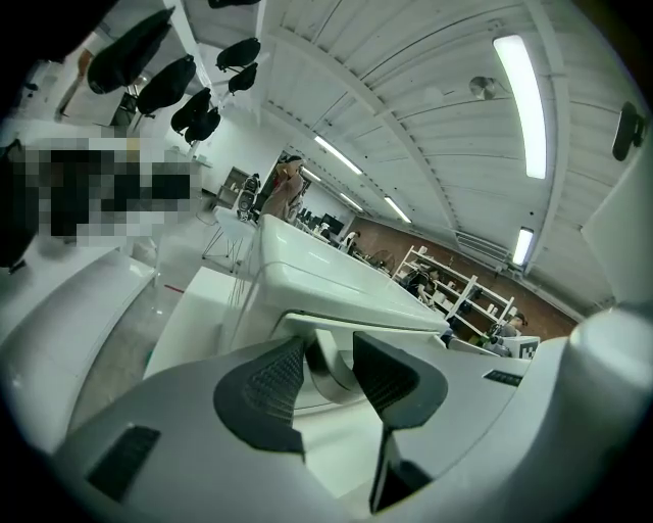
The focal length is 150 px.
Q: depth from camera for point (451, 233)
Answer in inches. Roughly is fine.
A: 137 inches
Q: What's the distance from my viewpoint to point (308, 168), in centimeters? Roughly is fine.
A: 475 centimeters
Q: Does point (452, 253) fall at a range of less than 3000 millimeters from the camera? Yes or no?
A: No
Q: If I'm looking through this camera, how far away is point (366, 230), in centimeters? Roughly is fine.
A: 583 centimeters
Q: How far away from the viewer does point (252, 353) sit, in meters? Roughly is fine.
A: 0.07 meters
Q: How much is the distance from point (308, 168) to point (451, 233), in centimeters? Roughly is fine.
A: 483 centimeters
